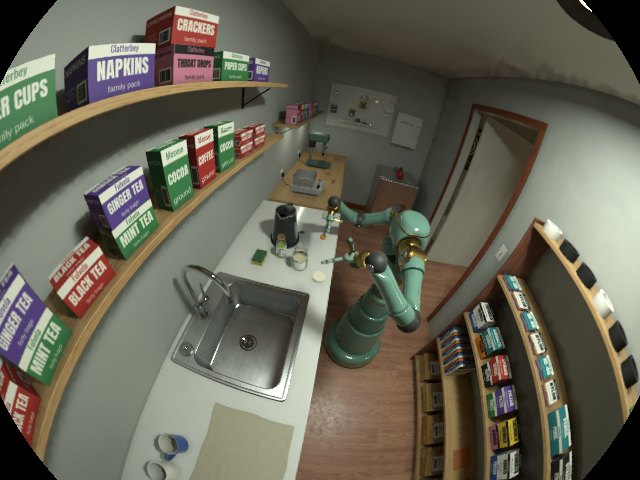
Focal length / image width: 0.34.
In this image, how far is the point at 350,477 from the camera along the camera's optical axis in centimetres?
82.6

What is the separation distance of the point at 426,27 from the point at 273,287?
6.243 ft

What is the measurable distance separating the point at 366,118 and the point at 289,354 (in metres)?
2.91

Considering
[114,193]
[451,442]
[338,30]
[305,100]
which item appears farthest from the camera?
[305,100]

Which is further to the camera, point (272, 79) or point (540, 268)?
point (272, 79)

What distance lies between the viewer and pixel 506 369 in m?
0.66

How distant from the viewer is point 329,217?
104.6 centimetres

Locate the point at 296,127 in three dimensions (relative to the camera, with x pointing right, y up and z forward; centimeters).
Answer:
(-16.9, 81.0, 139.3)

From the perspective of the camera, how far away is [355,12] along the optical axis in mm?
841

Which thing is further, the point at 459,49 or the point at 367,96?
the point at 367,96

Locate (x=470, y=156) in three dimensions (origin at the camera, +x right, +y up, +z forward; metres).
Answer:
(2.337, 1.296, 2.582)

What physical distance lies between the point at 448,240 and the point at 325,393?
2.33 metres

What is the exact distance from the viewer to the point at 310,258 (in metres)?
1.23

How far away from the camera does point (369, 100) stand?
2424 millimetres

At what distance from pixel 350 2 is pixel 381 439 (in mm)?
2973

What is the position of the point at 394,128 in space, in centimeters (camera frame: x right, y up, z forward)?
(101.0, 151.1, 251.8)

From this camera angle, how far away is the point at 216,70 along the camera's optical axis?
1.437 ft

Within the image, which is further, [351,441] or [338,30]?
[338,30]

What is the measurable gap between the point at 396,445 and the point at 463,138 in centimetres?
290.3

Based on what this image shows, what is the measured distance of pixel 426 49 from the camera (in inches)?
47.96

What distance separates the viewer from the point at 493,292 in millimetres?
971

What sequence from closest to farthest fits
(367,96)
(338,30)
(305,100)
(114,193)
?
(114,193)
(338,30)
(305,100)
(367,96)

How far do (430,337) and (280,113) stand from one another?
2.50 m
